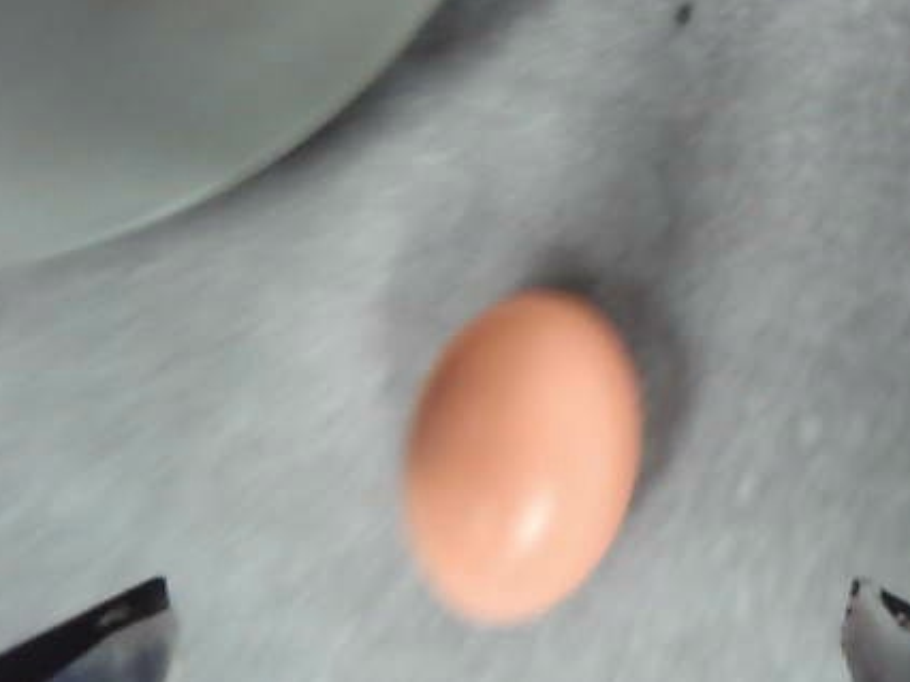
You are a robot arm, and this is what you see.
What's the actual width across the egg? Answer: The egg: about 1.6 inches.
Measure the egg for me, longest side. Answer: close to 2.4 inches
